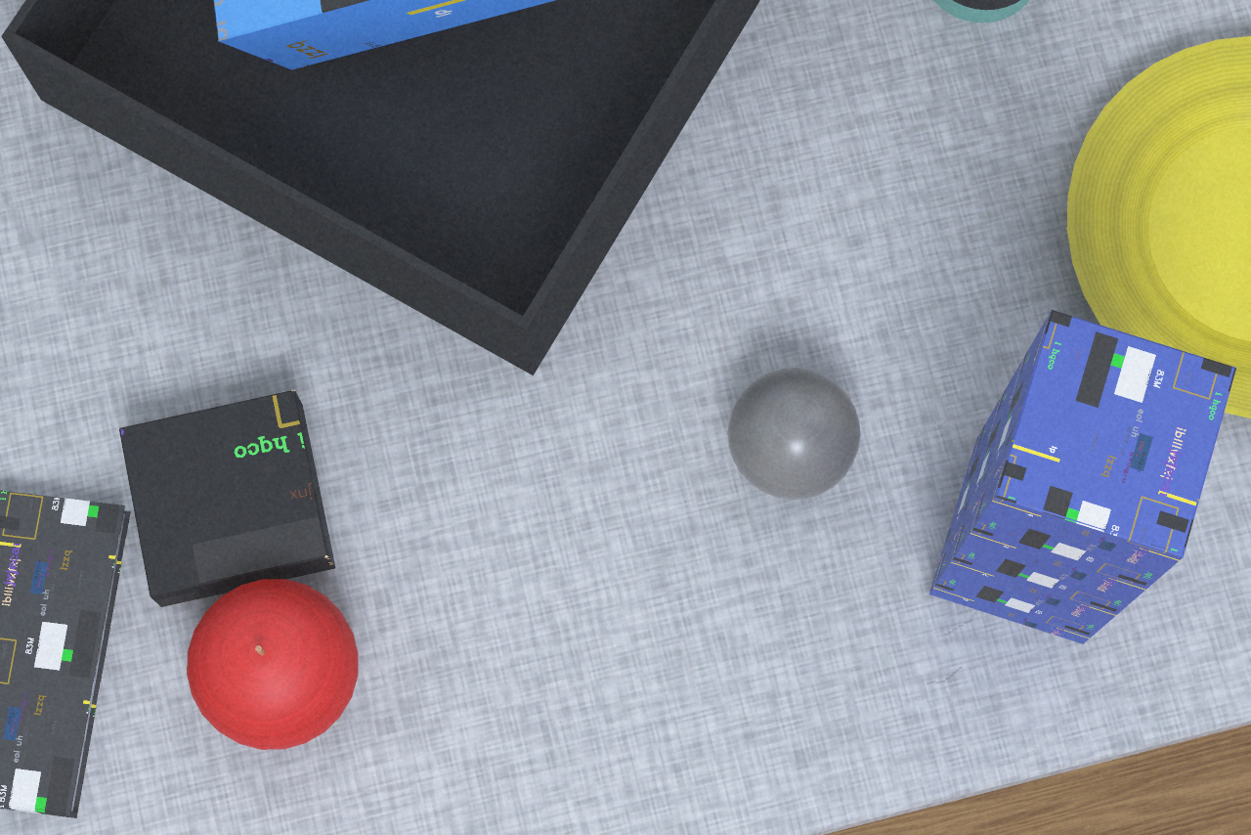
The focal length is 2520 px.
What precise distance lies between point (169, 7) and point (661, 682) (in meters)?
0.383

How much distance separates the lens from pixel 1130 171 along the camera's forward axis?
112.7 centimetres

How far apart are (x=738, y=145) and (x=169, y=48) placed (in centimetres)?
26.3

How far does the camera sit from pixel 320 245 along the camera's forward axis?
1.109 meters

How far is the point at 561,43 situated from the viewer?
115.0 centimetres

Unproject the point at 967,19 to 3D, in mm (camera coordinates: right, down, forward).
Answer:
(156, -182, 1153)

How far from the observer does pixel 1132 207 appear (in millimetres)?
1125

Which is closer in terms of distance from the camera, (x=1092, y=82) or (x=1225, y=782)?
(x=1092, y=82)

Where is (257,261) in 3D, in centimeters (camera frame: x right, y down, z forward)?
(-16.5, -7.0, 112.8)

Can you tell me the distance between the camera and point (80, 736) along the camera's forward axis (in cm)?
106.4

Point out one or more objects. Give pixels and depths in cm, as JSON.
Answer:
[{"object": "ball", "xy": [794, 433], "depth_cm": 105.1}]

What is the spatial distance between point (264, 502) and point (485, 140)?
7.73 inches

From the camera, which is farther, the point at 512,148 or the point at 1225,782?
the point at 1225,782

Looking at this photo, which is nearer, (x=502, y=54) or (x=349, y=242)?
(x=349, y=242)

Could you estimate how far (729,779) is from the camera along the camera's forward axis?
1.073 m

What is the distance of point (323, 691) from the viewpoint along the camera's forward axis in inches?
40.47

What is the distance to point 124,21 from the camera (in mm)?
1152

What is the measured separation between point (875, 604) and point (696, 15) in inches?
11.13
